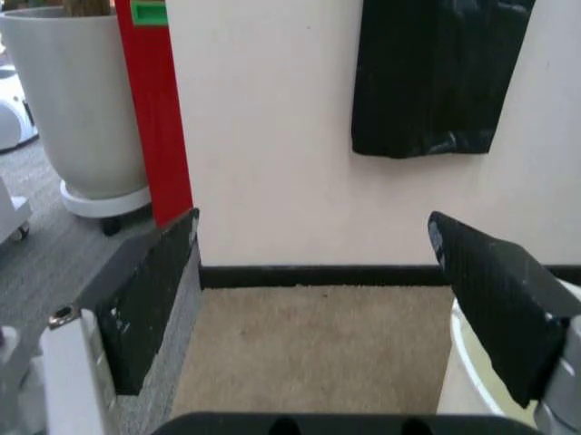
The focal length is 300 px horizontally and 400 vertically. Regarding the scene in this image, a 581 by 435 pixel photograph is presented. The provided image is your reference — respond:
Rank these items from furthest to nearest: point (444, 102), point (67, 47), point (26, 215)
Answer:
point (26, 215) → point (67, 47) → point (444, 102)

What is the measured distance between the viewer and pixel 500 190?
715 mm

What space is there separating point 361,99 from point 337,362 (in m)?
0.436

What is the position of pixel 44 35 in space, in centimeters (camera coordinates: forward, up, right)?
(72.2, 34.1, -60.6)

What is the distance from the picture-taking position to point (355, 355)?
2.228 feet

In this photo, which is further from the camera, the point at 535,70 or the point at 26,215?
the point at 26,215

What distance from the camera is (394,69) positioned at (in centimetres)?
56.4

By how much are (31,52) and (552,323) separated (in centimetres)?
104.1

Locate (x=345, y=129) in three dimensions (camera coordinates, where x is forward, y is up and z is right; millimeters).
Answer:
(656, 151, 126)

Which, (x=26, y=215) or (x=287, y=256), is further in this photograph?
(x=26, y=215)

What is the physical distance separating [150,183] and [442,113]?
0.761 metres

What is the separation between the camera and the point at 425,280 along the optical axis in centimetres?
82.1

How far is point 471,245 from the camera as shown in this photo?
0.340ft

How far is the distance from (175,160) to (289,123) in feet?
1.175

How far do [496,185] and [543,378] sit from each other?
0.769 meters

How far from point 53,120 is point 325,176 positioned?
0.769m

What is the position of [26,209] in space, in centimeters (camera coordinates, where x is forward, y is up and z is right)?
(93.2, 2.2, -84.2)

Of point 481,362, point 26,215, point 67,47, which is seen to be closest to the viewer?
point 481,362

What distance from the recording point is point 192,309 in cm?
78.0

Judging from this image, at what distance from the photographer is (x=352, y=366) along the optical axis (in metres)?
0.662

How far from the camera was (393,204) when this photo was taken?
2.402 feet

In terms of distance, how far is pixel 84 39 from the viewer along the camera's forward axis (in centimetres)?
73.9
